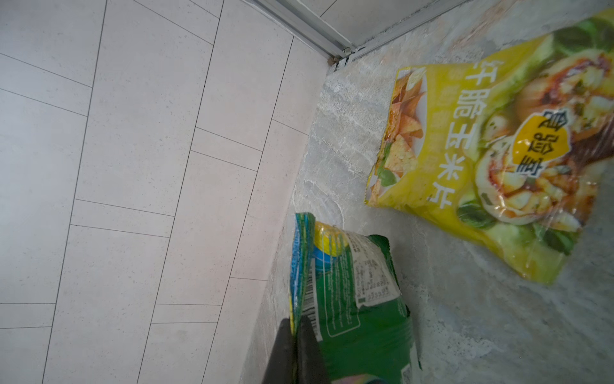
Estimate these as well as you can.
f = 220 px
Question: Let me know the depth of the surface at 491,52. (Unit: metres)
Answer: 0.172 m

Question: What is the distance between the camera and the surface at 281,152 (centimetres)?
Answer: 45.3 cm

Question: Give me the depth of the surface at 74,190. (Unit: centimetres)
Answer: 32.1 cm

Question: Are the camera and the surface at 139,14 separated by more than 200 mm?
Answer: yes

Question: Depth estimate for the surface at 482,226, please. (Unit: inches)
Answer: 5.1 in

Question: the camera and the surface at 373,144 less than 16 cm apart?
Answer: no

